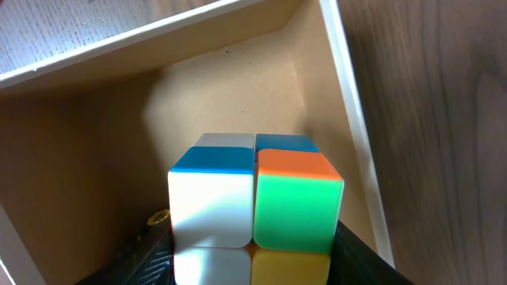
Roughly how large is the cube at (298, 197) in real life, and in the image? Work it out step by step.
Physical size ~ 3.2 cm
Endpoints: (295, 250), (302, 152)
Apparent size = sqrt((302 - 295)**2 + (250 - 152)**2) = 98 px
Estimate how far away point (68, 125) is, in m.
0.189
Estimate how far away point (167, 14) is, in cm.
19.8
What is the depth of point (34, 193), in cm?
14.6
